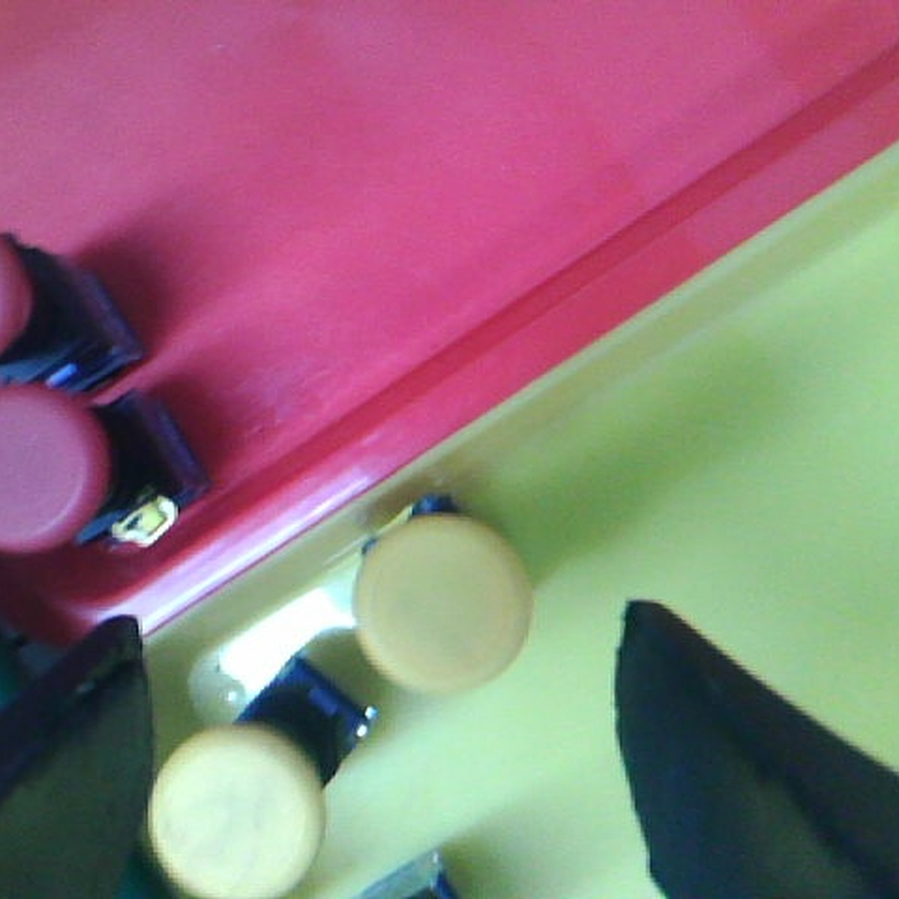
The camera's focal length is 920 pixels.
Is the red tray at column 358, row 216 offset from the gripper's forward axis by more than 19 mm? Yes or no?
Yes
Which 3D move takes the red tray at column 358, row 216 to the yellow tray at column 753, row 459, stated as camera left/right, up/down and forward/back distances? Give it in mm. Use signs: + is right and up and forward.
[+112, -72, -12]
